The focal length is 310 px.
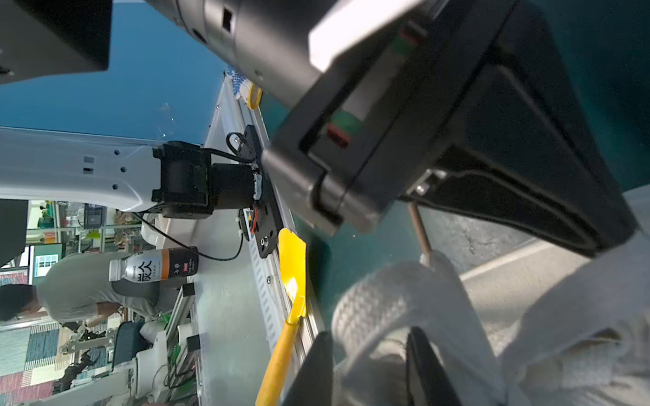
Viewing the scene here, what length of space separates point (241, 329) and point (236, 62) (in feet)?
1.719

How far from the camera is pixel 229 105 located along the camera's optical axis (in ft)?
2.067

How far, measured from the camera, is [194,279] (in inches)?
33.39

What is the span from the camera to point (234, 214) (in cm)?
59.4

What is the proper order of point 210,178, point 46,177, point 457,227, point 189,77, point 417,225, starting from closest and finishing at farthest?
point 457,227
point 417,225
point 46,177
point 210,178
point 189,77

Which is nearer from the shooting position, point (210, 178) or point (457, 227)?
point (457, 227)

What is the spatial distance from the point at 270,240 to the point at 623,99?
0.388 meters

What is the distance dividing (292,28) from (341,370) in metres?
0.085

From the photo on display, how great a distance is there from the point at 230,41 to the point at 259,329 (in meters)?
0.457

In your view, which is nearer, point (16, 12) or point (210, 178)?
point (16, 12)

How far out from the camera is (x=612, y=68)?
126 millimetres

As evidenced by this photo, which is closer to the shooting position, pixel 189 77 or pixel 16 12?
pixel 16 12

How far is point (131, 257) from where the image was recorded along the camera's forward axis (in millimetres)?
749

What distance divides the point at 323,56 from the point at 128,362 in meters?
1.170

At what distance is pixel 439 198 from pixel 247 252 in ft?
1.528

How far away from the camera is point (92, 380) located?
93.2cm

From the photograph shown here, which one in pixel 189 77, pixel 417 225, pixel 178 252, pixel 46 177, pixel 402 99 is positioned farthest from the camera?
pixel 178 252

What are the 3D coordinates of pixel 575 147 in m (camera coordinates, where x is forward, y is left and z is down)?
(0.073, -0.066, -0.013)

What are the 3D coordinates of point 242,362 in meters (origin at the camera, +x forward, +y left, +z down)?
(0.552, 0.126, 0.234)

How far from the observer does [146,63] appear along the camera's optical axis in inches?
24.27

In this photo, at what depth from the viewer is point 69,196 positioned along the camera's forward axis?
0.331 m

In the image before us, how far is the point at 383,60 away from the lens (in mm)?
64

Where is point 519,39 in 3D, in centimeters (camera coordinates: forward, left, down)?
(6.7, -4.7, -3.7)
